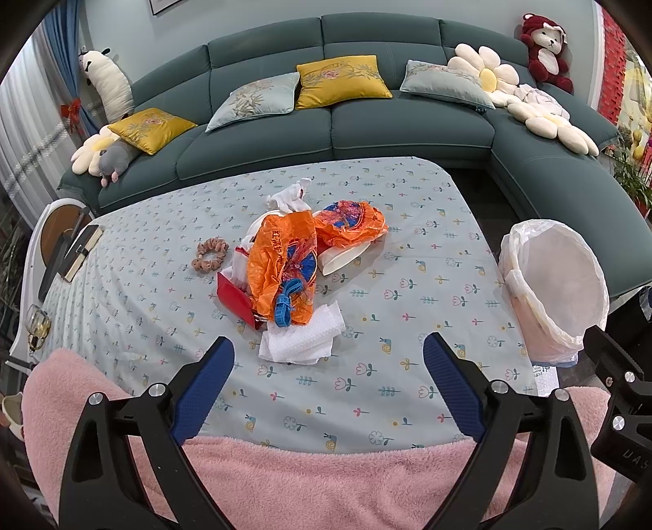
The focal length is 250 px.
Depth-wise, how much farther is the point at 509,164 than the point at 190,305 in cm? Digits only.
Answer:
33.7
Do you think the point at 179,390 or the point at 191,327 is closer to the camera?
Answer:
point at 179,390
I want the one farther from the camera, the point at 504,105 or the point at 401,326.
Answer:
point at 504,105
How far is the point at 279,195 to the point at 191,327 in cm? Digits only.
Answer:
28.7
Give me the direct distance from the point at 179,390 to the point at 190,305. Report lengths in cm. Digits only.
Answer:
33.7
How far away does the point at 279,195 sit from the point where this was shot in cm? Digits only.
Answer:
46.2
